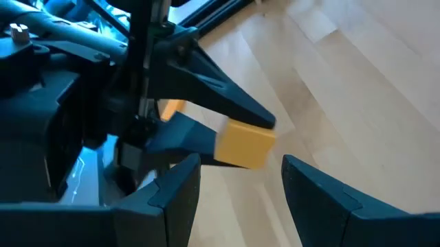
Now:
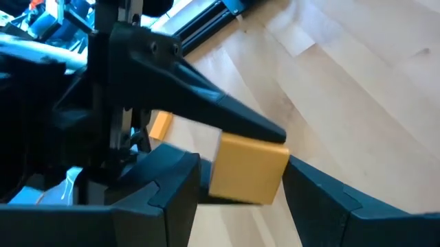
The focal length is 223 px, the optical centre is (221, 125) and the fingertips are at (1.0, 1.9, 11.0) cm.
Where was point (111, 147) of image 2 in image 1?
[139, 116]
